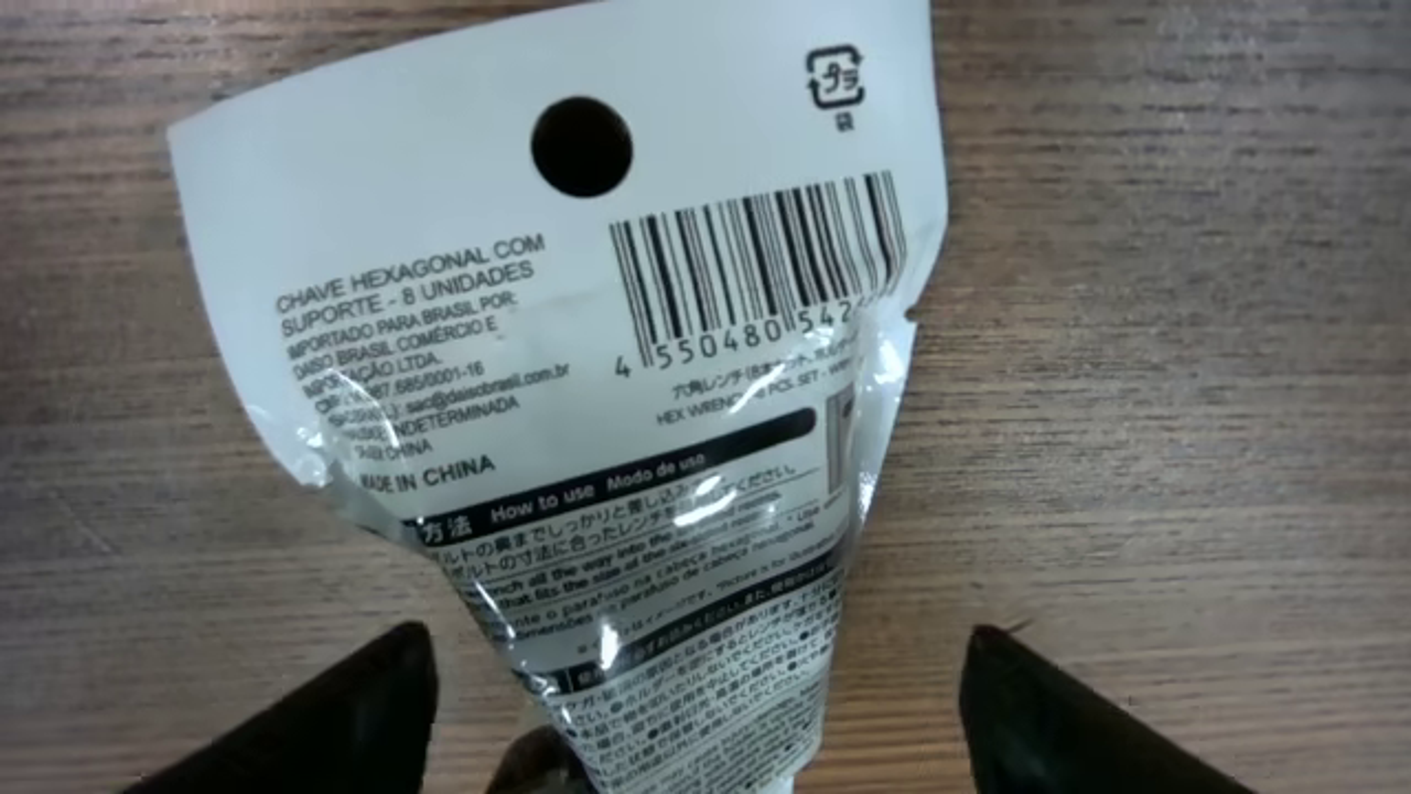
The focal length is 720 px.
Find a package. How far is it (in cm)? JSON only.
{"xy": [565, 228], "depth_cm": 7.0}
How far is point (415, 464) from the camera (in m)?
0.070
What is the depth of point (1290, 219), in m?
0.092
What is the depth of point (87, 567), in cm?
11.2
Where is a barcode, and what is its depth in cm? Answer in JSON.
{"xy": [746, 261], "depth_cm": 7.4}
